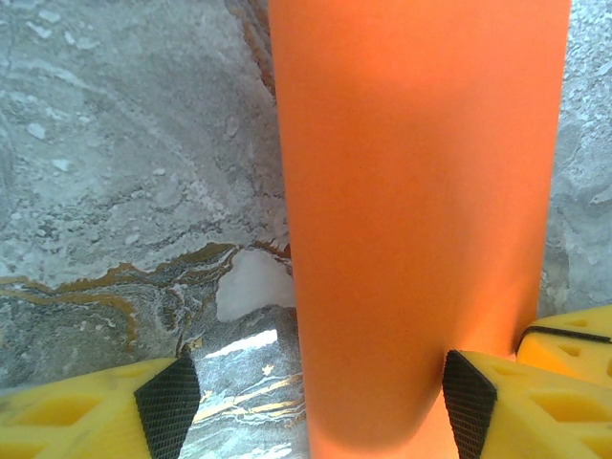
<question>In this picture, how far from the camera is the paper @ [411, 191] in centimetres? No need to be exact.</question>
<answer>9</answer>
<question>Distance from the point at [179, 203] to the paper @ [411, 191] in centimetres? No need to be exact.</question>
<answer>5</answer>
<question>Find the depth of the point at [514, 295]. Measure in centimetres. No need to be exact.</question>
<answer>12</answer>
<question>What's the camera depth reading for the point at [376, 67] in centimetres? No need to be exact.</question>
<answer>8</answer>
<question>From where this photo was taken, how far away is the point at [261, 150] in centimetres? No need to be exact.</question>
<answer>8</answer>
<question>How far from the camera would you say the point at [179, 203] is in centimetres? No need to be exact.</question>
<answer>8</answer>
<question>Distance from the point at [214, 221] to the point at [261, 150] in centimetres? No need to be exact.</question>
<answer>2</answer>
